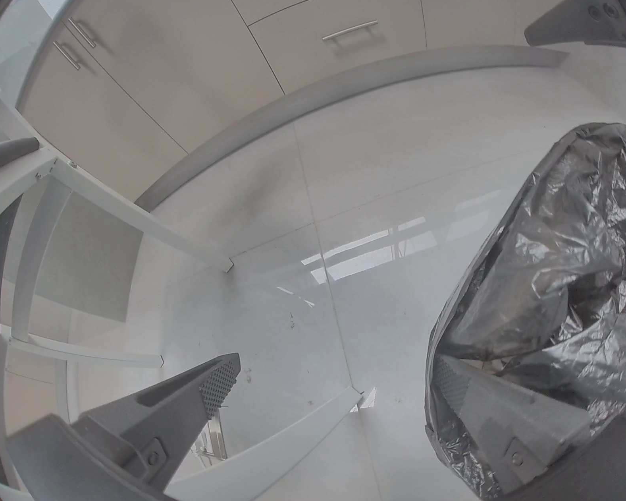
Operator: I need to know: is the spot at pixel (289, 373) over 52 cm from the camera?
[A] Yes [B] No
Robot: B
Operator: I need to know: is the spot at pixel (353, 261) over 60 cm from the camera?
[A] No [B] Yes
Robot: A
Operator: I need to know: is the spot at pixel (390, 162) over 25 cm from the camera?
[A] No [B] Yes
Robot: B
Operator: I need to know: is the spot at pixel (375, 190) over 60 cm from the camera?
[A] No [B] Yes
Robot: A
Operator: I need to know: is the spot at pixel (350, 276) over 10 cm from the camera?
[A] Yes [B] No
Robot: A
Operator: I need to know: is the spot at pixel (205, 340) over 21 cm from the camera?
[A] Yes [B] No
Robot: A
